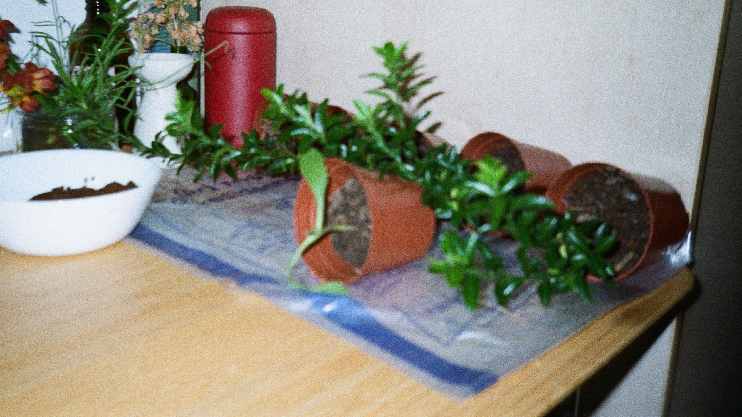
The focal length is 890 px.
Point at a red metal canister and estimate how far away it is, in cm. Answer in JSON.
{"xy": [239, 66], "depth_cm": 103.9}
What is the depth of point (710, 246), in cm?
83.5
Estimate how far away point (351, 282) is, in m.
0.743
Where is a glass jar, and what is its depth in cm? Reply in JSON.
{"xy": [55, 132], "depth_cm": 92.9}
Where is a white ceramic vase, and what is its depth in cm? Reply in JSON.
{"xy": [159, 92], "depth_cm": 100.5}
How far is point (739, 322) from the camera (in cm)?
84.4
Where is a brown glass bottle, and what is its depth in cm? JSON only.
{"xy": [94, 41], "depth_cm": 102.2}
